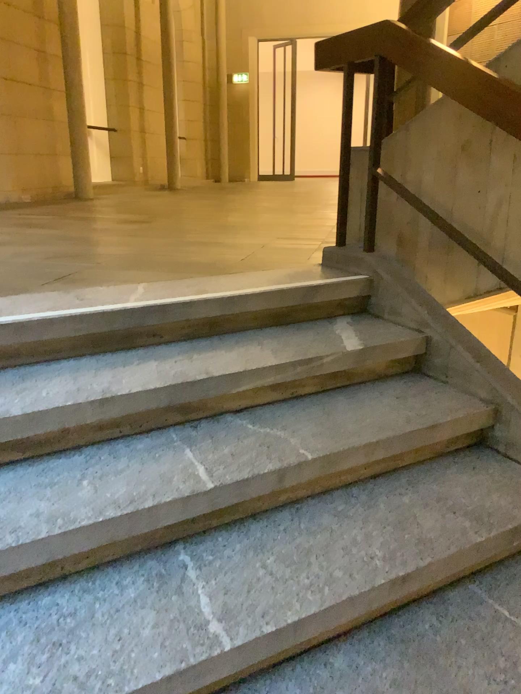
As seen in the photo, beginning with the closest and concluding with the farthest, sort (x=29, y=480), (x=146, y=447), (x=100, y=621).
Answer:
(x=100, y=621), (x=29, y=480), (x=146, y=447)

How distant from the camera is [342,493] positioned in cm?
164

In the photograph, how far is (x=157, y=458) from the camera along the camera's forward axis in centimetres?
153

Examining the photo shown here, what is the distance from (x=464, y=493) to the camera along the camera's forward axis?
1639 mm

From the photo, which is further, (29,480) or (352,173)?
(352,173)

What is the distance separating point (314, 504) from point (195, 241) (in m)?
1.96

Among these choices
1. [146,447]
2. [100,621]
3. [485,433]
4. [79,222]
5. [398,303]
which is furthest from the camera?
[79,222]

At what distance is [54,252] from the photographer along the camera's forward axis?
2.85 m

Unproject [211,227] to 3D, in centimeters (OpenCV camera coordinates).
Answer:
(-30, -71, 368)

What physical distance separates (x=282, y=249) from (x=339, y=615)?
1997 millimetres

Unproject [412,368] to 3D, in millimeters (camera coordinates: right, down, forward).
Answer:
(570, 109, 2148)

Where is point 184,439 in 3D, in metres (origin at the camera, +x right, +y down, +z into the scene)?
(-0.21, 0.28, 1.63)

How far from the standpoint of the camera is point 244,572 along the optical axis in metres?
1.32

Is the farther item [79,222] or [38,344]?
[79,222]

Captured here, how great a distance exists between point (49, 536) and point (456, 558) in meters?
0.98

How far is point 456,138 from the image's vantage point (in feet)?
6.88

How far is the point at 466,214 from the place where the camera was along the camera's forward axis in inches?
83.3

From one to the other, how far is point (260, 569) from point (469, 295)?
133 cm

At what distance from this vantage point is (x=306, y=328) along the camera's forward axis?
7.04 ft

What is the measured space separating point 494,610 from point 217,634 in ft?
2.38

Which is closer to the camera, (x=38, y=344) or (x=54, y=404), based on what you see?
(x=54, y=404)

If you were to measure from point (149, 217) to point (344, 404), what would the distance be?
274cm

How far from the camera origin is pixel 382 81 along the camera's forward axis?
90.5 inches
